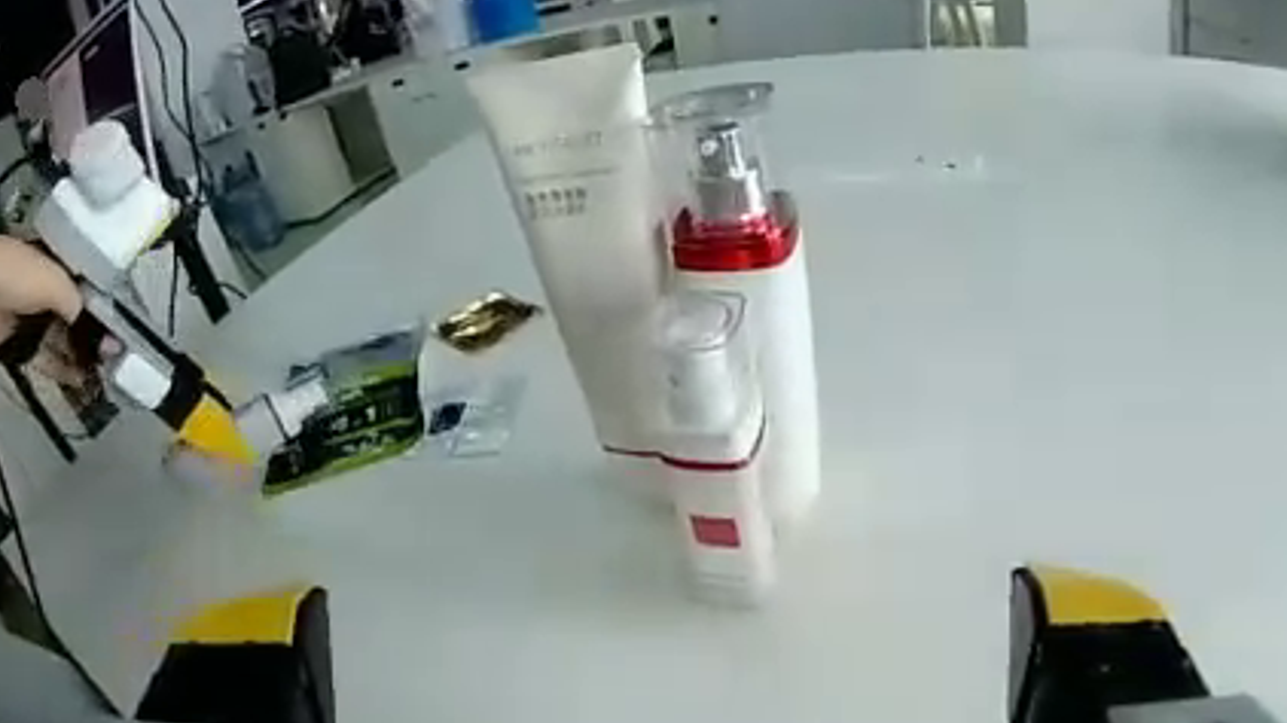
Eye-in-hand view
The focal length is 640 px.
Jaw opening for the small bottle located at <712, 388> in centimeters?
2.9

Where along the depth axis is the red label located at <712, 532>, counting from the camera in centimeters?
19.3

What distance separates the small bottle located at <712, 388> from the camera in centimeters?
16.9

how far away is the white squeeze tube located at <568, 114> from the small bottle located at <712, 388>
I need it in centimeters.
9.5

